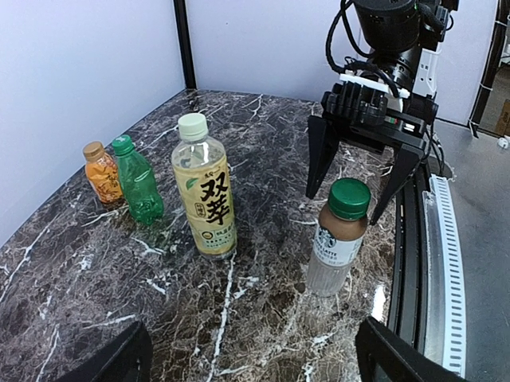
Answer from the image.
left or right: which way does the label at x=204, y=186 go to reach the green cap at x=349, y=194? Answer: right
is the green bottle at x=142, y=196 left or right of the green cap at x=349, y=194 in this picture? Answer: left
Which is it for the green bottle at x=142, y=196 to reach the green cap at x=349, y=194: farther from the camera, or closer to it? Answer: closer
